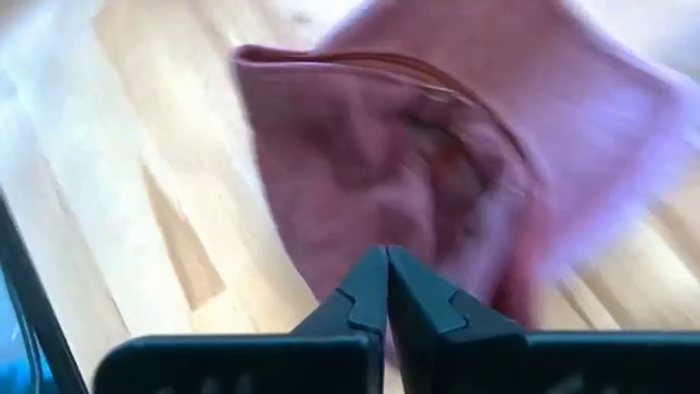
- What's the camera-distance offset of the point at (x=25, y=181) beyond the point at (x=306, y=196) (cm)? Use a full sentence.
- The point at (x=25, y=181) is more remote from the camera than the point at (x=306, y=196) by 6.8 centimeters.
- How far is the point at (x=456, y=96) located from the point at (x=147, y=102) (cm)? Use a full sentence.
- A straight line from the point at (x=456, y=96) to the point at (x=147, y=102) would be 22.5 centimeters long.
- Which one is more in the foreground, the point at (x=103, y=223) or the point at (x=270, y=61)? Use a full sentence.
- Of the point at (x=270, y=61) and the point at (x=103, y=223), the one nearer the lens is the point at (x=270, y=61).
